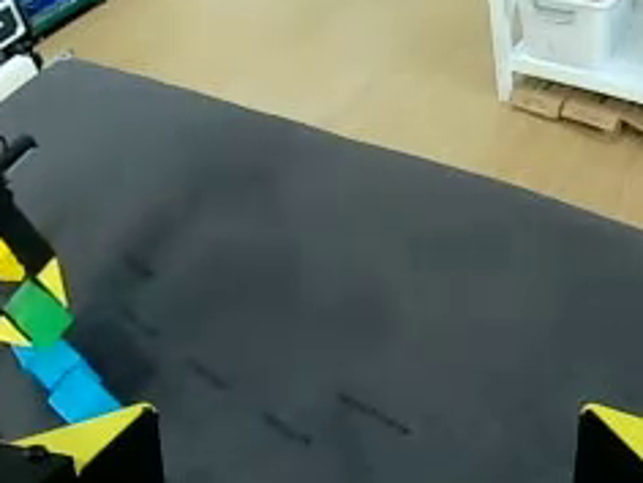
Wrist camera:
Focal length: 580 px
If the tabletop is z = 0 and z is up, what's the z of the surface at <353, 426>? 0.000 m.
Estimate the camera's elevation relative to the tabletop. 0.269 m.
